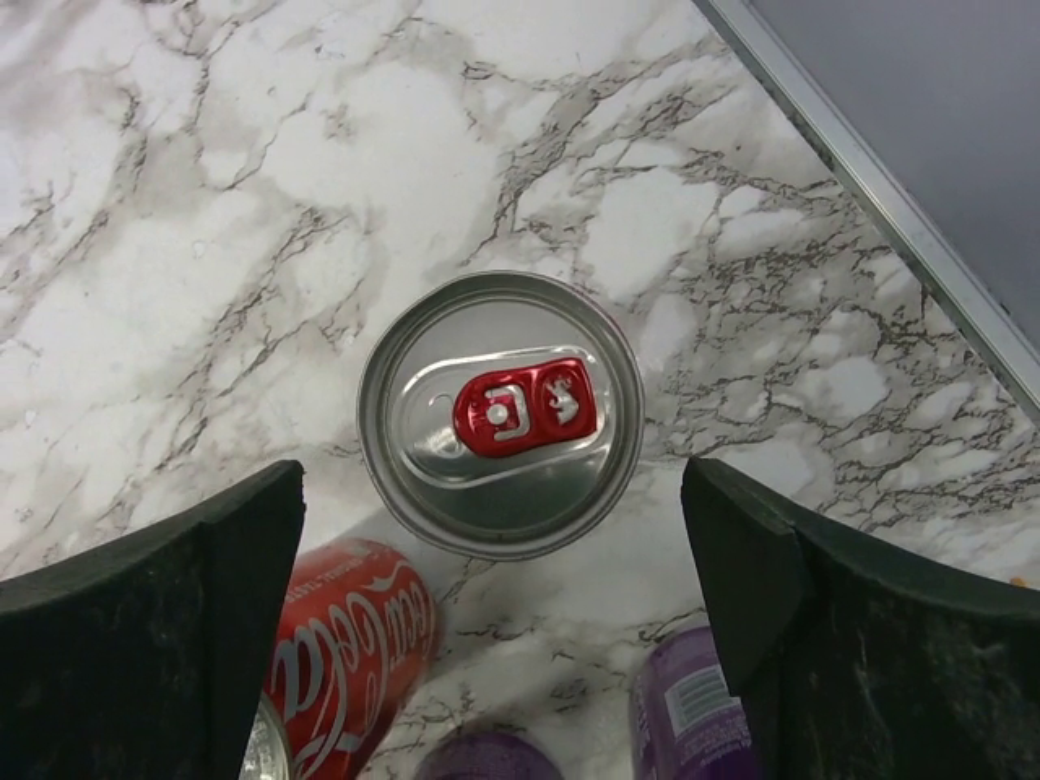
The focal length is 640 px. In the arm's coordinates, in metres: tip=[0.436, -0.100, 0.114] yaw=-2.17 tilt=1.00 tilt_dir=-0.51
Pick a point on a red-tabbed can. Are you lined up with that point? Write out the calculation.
Red-tabbed can: at (501, 410)
Going straight down, the gripper lands at: (493, 471)
Offset right in the picture ≈ 0.008 m
Offset up in the picture ≈ 0.011 m
Picture right, in the arm's axes = (cos(yaw), sin(yaw)) = (cos(-2.17), sin(-2.17)) = (-0.564, -0.826)
Picture up, in the arm's axes = (-sin(yaw), cos(yaw)) = (0.826, -0.564)
Move = offset right × picture right + offset up × picture up = 0.008 × (-0.564, -0.826) + 0.011 × (0.826, -0.564) = (0.005, -0.013) m
Goal = tip + move = (0.436, -0.100) + (0.005, -0.013) = (0.441, -0.113) m
Length of the move = √(0.005² + (-0.013)²) = 0.014 m
Lined up (within 0.02 m)? 0.014 < 0.02, so yes
